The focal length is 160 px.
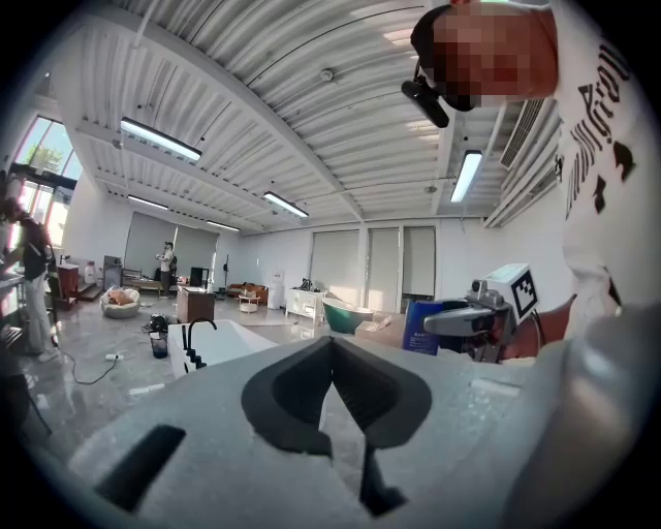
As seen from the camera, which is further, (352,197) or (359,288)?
(359,288)

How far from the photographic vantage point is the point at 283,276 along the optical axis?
5.030 meters

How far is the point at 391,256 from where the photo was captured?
3803 millimetres

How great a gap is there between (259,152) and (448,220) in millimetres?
4138

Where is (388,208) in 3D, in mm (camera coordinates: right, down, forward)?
(1396, -1305, 3534)

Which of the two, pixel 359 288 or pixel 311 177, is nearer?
pixel 311 177

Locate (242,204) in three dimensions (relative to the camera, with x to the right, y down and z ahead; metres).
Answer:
(-2.394, -1.567, 3.736)

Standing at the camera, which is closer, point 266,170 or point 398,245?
point 266,170

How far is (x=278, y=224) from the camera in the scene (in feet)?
16.913

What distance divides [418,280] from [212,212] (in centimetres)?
613.7

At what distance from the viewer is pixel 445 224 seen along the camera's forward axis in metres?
3.202

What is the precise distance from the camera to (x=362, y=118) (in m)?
1.348

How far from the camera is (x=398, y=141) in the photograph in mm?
1586

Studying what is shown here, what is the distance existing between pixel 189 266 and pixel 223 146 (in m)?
4.941

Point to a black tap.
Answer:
(187,337)

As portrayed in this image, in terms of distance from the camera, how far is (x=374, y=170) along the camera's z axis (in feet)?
7.418

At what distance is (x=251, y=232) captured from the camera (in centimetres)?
575.4

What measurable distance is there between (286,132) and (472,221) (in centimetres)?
416.0
